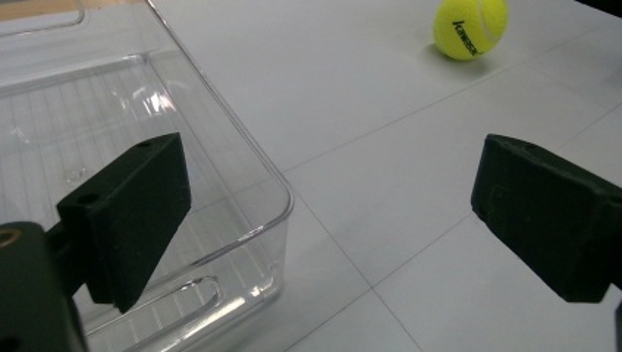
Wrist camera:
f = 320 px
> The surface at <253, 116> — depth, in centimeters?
It's 24.5 cm away.
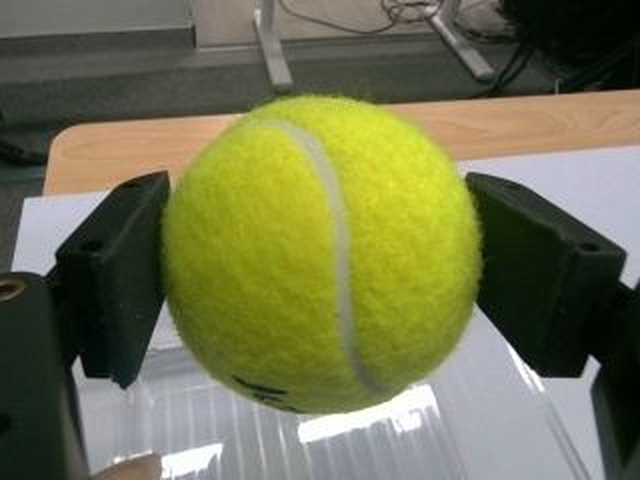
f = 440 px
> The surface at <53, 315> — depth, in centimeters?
It's 6.6 cm away.
